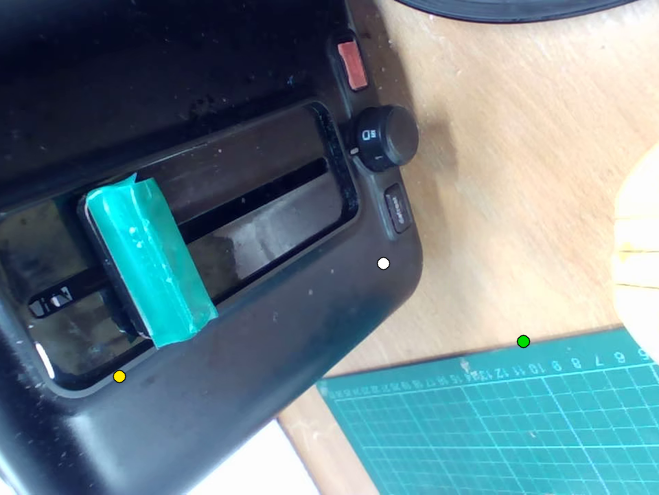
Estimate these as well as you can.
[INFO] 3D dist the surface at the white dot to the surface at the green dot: 4.6 inches
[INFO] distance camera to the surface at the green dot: 13.0 inches
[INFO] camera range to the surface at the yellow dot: 7.2 inches
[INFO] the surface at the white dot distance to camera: 11.2 inches
